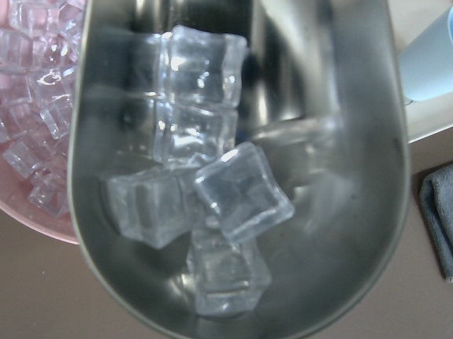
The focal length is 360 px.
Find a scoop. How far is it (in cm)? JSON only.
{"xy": [321, 106], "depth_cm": 18.4}
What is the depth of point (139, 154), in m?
0.17
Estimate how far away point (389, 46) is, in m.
0.17
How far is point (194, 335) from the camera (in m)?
0.12
